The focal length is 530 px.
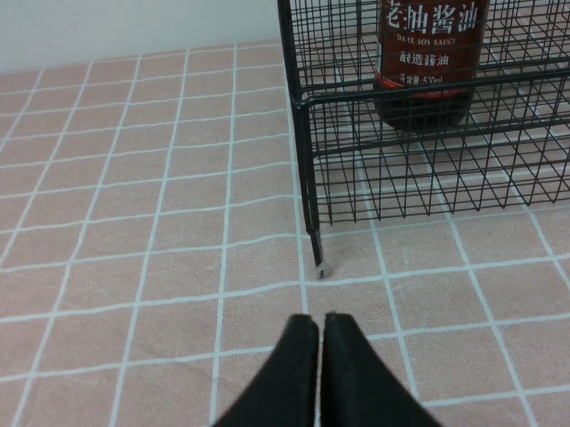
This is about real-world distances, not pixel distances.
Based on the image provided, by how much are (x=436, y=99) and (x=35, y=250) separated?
274mm

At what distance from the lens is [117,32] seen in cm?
56.9

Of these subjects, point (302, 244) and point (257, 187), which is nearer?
point (302, 244)

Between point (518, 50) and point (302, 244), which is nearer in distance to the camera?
point (302, 244)

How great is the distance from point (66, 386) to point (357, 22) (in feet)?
1.402

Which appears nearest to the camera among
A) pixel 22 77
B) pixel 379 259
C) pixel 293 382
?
pixel 293 382

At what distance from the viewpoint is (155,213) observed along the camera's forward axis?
0.381 meters

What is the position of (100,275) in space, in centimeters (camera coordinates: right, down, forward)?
(-11.4, 3.9, 33.9)

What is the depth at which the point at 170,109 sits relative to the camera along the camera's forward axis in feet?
1.618

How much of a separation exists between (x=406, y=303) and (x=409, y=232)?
6.0 cm

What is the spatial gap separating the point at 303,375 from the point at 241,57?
51.5 centimetres

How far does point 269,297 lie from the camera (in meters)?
0.313

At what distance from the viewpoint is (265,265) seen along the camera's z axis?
0.332 meters

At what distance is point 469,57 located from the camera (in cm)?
30.9

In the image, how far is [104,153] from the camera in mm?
445

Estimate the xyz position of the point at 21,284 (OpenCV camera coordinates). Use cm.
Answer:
(-16.1, 4.4, 33.8)

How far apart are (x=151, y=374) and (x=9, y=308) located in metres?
0.107

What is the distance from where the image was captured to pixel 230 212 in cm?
37.5

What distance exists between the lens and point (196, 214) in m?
0.376

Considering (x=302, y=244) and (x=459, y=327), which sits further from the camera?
(x=302, y=244)

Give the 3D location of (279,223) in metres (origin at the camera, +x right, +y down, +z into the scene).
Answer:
(-0.004, 0.007, 0.361)

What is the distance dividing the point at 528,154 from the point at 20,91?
0.473 metres

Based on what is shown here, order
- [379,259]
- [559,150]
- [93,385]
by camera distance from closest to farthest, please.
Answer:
[93,385] → [379,259] → [559,150]
